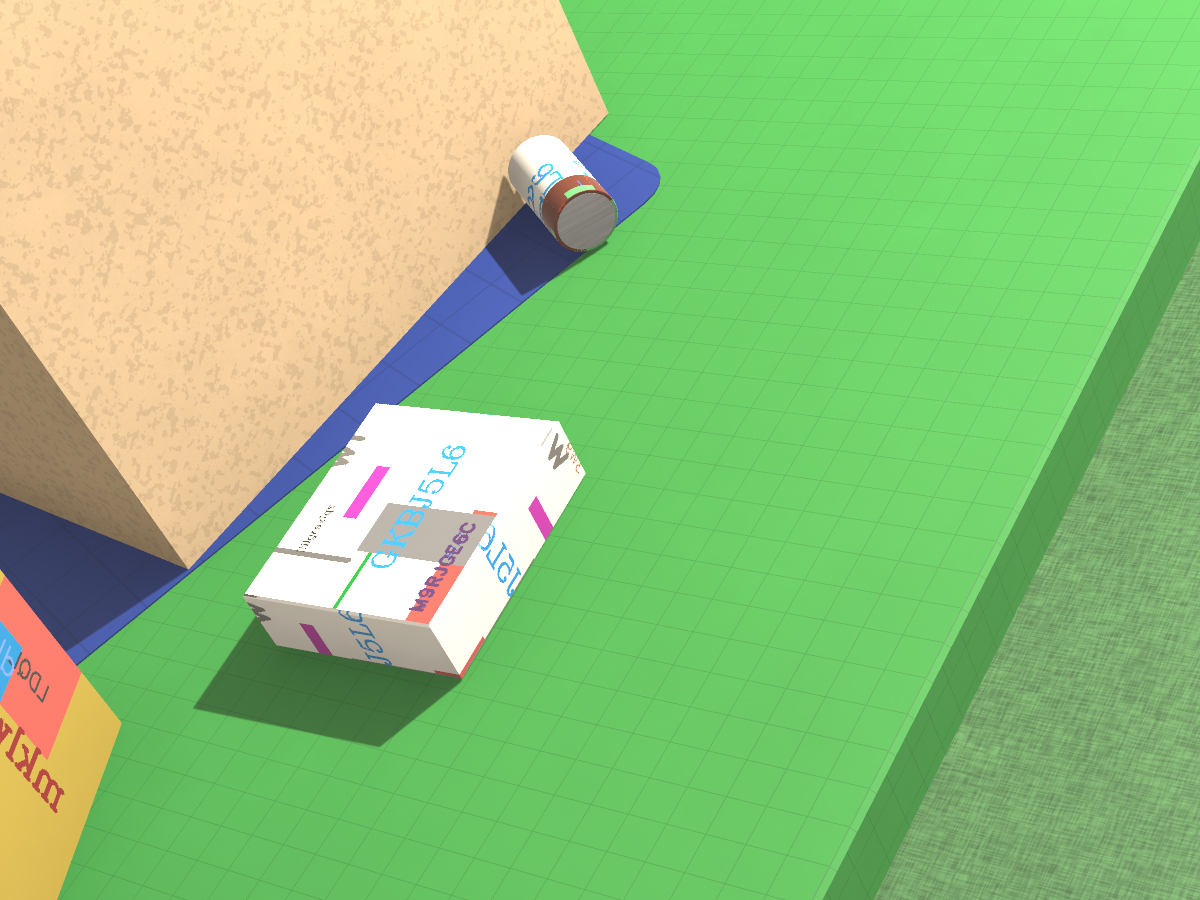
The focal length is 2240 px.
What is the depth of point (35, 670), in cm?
71.3
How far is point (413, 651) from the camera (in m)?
0.713
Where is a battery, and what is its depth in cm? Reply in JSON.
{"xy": [562, 193], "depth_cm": 83.8}
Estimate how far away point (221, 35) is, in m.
0.760
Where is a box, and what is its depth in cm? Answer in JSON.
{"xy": [417, 538], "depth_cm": 72.7}
